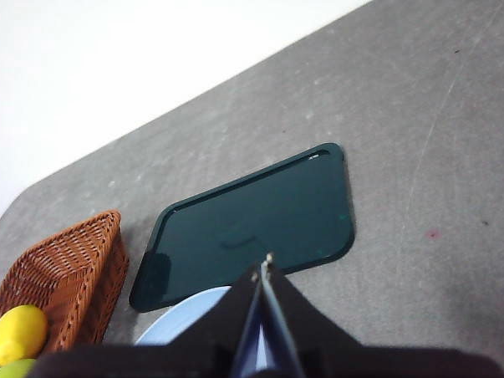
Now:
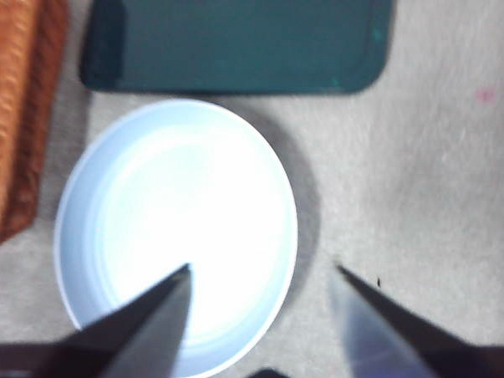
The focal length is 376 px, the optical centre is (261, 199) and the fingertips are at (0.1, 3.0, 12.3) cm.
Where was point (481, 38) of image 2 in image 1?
[415, 203]
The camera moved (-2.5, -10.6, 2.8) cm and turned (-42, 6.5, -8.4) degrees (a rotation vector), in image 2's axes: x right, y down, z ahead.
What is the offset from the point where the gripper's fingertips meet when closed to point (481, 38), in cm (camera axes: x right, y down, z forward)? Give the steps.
In image 1: (415, 203)
Lens distortion: small
Corrected for the turn = (415, 203) rotated by (42, -6.5, 8.4) degrees = (424, -93)
Disparity in y = -93 - 38 = -131 px
Pixels from centre = -93 - 199 = -292 px
Depth = (focal length * move down - pixels from centre * move ahead) / disparity = (376 * (-10.6) - (-292) * 2.8) / (-131) = (-3985.6 - (-817.6)) / (-131) = -3168 / (-131) = 24.2 cm
Right of the camera ~ 14.0 cm
Down from the camera ~ -10.4 cm
Offset = (right, down, depth) - fingertips = (14.0, -10.4, 24.2) - (0.1, 3.0, 12.3) = (13.9, -13.4, 11.9) cm
Between the fingers? no
